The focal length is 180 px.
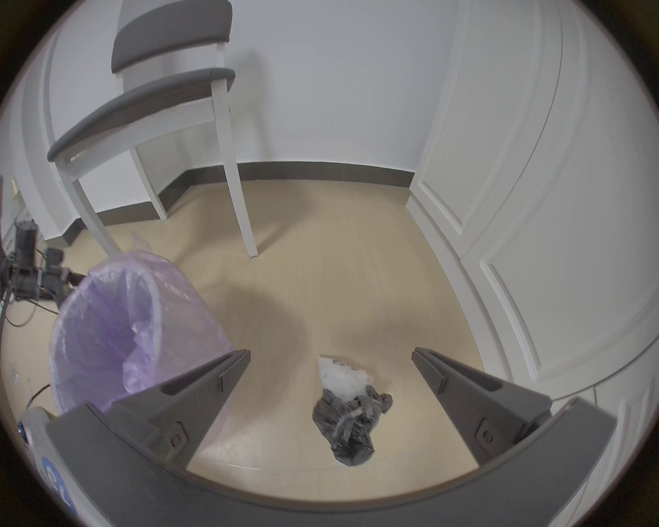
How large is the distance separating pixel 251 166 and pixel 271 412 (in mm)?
899

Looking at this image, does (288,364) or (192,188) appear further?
(192,188)

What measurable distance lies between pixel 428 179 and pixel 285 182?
24.25 inches

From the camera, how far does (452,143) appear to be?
0.397 m

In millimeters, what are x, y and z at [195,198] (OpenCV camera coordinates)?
(-605, -295, 660)

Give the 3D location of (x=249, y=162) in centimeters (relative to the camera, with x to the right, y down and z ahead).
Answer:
(-37.0, -46.8, 71.1)

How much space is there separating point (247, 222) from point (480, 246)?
1.870 ft

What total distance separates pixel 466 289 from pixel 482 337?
0.134 metres

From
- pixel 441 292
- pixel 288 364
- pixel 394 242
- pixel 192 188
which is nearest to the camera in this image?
pixel 288 364

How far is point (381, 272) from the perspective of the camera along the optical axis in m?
0.487

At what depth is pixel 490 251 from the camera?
12.78 inches

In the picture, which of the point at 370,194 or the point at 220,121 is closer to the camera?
the point at 220,121

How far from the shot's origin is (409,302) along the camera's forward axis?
433 mm

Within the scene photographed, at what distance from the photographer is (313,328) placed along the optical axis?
14.57 inches

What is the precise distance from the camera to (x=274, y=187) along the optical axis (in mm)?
745

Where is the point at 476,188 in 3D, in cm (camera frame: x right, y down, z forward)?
(37.0, -19.0, 34.6)

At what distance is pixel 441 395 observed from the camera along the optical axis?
6.4cm

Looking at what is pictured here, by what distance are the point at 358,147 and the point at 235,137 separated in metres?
0.550

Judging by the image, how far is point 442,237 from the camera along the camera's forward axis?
0.510 metres

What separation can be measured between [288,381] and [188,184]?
0.994 m

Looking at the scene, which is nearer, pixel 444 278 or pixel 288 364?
pixel 288 364

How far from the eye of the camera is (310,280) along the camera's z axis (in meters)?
0.450

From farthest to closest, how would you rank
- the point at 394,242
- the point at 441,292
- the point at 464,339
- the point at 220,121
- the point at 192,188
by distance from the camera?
1. the point at 192,188
2. the point at 394,242
3. the point at 441,292
4. the point at 464,339
5. the point at 220,121
